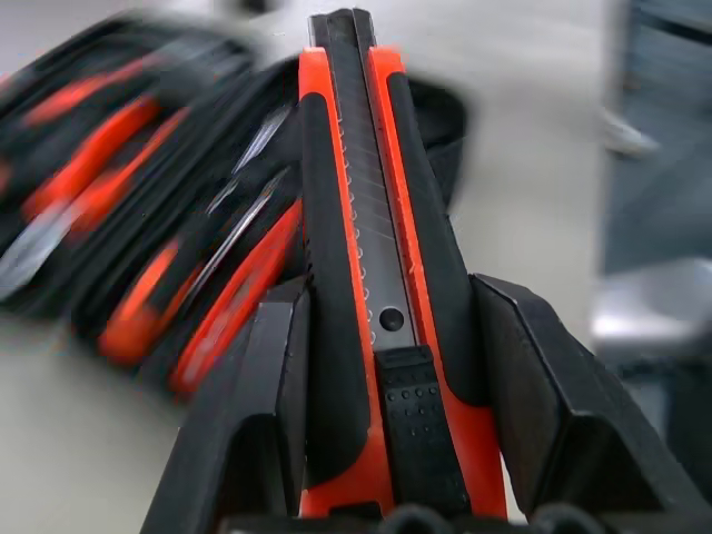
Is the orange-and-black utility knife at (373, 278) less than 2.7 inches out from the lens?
Nope.
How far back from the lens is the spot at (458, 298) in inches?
I'd say 3.5 inches.
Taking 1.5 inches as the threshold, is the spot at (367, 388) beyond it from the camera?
Yep.
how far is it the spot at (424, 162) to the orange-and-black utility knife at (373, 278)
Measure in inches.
Somewhere around 1.4 inches.
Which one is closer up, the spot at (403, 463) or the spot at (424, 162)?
The spot at (403, 463) is closer to the camera.
